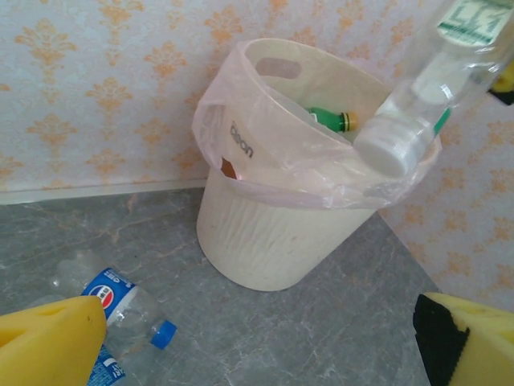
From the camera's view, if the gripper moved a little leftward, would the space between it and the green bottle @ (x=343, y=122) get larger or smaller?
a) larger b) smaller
a)
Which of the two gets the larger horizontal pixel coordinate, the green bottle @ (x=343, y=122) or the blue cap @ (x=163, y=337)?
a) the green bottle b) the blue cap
a)
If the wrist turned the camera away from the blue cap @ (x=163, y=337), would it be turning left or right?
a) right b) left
a)
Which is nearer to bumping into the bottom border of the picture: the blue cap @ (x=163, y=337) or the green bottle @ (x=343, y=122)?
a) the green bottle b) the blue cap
b)
